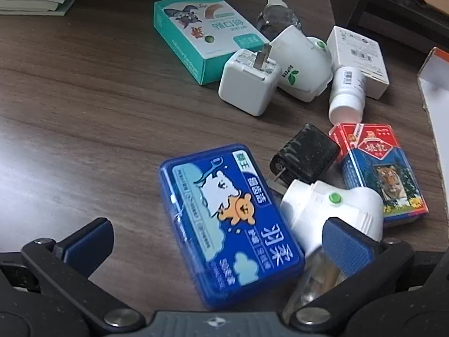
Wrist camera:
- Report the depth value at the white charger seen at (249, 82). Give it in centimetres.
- ~23.8 centimetres
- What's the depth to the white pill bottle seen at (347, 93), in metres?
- ~0.256 metres
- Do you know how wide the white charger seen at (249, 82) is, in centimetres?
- ~4.2 centimetres
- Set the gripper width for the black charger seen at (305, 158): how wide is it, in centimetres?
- ~3.4 centimetres
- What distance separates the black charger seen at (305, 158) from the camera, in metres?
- ~0.218 metres
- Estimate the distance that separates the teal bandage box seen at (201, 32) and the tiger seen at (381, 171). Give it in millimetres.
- ~187 millimetres
